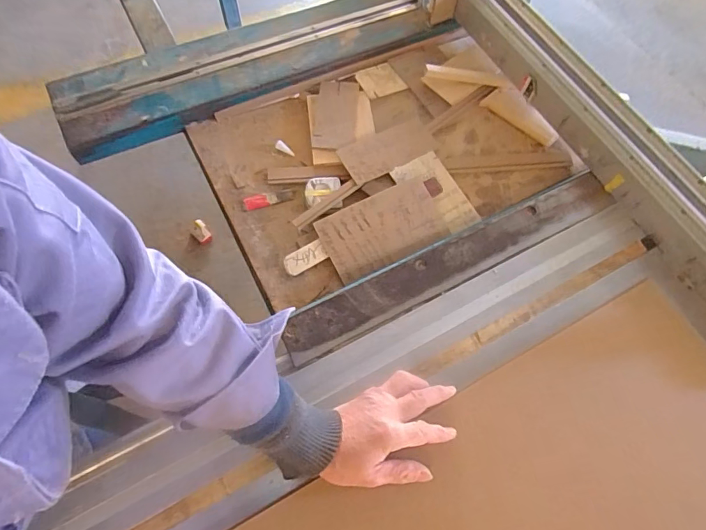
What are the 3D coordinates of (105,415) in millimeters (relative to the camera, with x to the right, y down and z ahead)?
(-294, 179, 543)

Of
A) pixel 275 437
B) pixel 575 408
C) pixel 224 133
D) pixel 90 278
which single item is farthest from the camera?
pixel 224 133

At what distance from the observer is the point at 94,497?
464 millimetres

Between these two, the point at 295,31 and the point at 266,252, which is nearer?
the point at 266,252

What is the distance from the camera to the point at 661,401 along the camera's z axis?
512 mm

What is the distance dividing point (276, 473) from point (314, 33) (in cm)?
68.1

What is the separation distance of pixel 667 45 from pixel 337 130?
1.990 metres

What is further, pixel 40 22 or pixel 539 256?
pixel 40 22

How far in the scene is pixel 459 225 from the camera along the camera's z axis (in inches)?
25.41

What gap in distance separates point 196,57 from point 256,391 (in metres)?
0.569

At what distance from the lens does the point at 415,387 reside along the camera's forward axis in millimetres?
492

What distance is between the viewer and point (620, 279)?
0.580 meters

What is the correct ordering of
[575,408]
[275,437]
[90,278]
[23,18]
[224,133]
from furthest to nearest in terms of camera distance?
[23,18], [224,133], [575,408], [275,437], [90,278]

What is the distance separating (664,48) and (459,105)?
1777 millimetres

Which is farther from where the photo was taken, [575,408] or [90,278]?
[575,408]

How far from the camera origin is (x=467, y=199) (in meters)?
0.662

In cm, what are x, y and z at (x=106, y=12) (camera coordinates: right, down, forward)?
(-98.3, -101.4, 181.3)

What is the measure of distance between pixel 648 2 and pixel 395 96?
6.966 feet

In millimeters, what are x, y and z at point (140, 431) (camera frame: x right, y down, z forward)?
(-235, 186, 505)

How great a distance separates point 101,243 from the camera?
0.317 m

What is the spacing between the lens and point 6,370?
23.2cm

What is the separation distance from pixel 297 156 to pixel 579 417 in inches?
20.88

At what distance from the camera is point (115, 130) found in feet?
2.151
